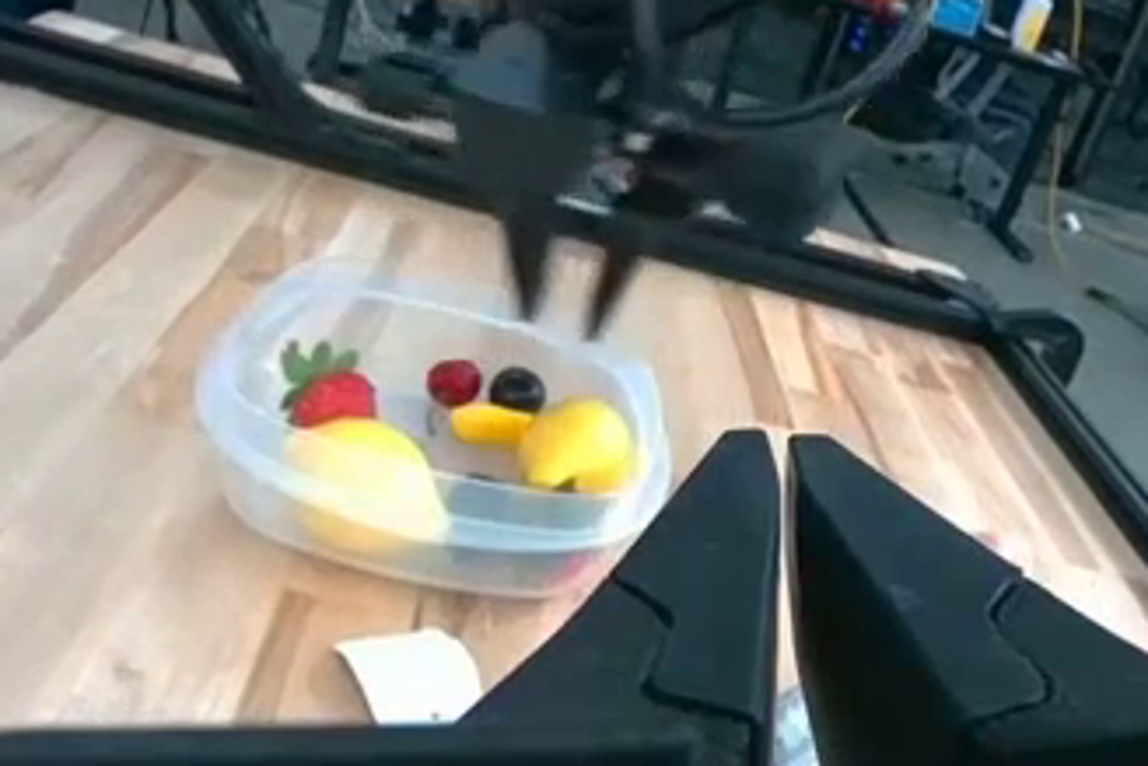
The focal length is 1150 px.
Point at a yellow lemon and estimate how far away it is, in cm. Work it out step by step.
Pixel: (348, 452)
Endpoints: (356, 421), (379, 555)
Span in the image = sqrt((379 - 356)**2 + (555 - 421)**2) = 136 px
Real span ~ 4.8 cm
Depth = focal length * real span / span in the image = 1150 * 4.8 / 136 = 40.6 cm
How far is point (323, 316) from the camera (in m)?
0.47
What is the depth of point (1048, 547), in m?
0.58
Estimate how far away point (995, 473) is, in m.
0.64
